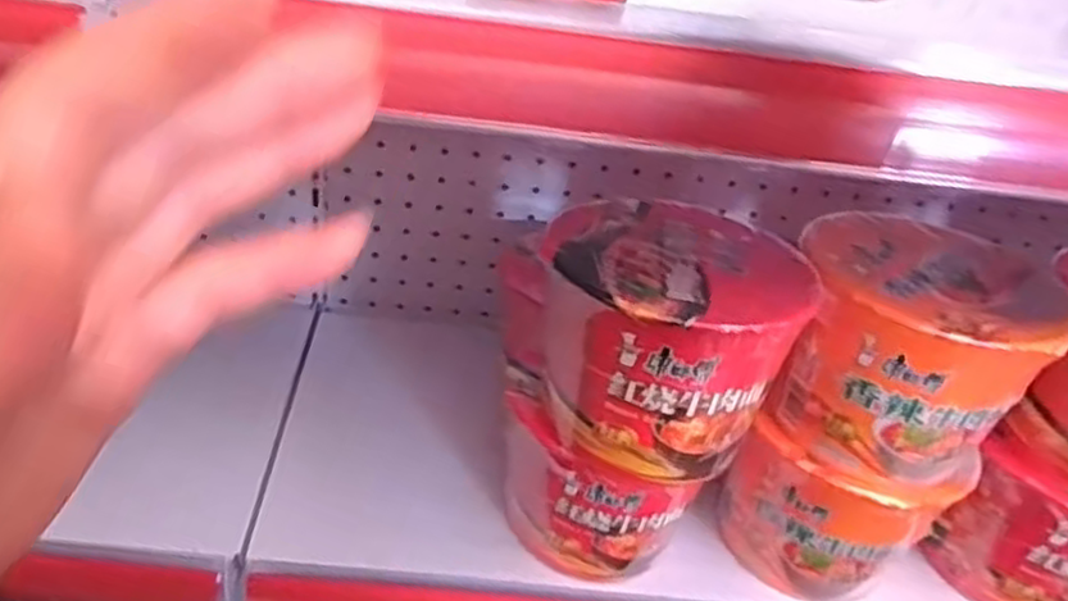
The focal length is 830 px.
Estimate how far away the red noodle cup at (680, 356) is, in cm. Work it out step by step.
Endpoints: (678, 203), (680, 480)
True size ≈ 14.4 cm
Size in pixels = √((680 - 678)² + (480 - 203)²) = 277 px
Depth = focal length · true size / size in pixels = 830 · 14.4 / 277 = 43.1 cm
